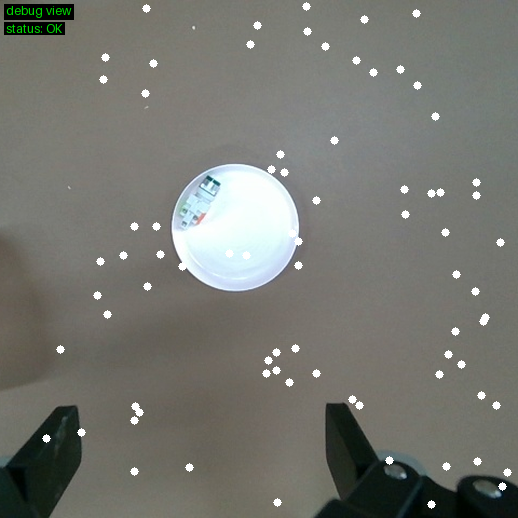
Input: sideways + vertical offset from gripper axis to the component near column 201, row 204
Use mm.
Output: 25 mm to the left, 89 mm up.
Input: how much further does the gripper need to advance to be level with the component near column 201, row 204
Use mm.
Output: 437 mm.
